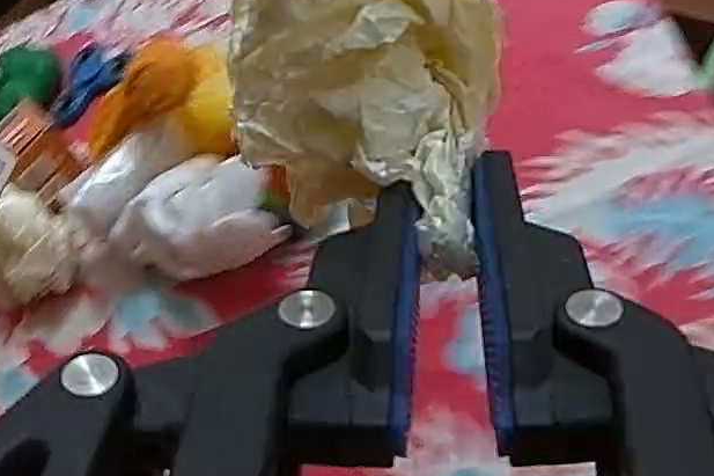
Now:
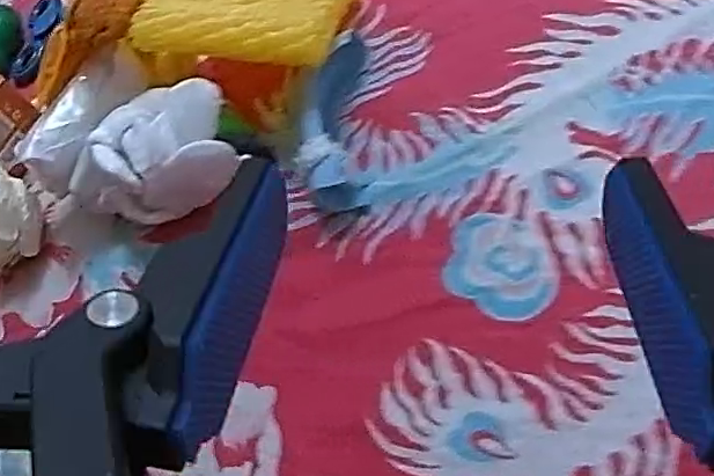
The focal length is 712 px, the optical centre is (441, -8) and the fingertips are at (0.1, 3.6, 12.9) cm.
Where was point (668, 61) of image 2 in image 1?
[662, 186]
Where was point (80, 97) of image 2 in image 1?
[129, 155]
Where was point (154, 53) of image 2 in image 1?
[205, 126]
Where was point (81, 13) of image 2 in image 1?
[142, 81]
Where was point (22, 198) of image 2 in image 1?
[61, 237]
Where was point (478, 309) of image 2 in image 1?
[475, 382]
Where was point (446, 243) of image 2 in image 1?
[452, 324]
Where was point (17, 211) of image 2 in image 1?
[56, 248]
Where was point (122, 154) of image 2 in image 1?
[170, 215]
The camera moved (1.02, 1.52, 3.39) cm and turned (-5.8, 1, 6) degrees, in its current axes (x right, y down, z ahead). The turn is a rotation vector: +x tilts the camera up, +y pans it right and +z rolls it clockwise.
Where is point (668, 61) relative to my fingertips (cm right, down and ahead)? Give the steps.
Same point in image 1: (662, 186)
Lens distortion: too large to triangulate
Depth: about 22.5 cm
Right of the camera: about 7.5 cm
Down from the camera: about 2.3 cm
From the fingertips = (right, down, depth) - fingertips = (7.5, 2.3, 22.5) - (0.1, 3.6, 12.9) = (7.4, -1.3, 9.6) cm
Would the fingertips close on that exact spot? no
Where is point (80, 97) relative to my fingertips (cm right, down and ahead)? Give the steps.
Same point in image 1: (129, 155)
Lens distortion: too large to triangulate
Depth: about 26.3 cm
Right of the camera: about -14.8 cm
Down from the camera: about 4.3 cm
From the fingertips = (right, down, depth) - fingertips = (-14.8, 4.3, 26.3) - (0.1, 3.6, 12.9) = (-14.9, 0.7, 13.4) cm
Would the fingertips close on that exact spot? no
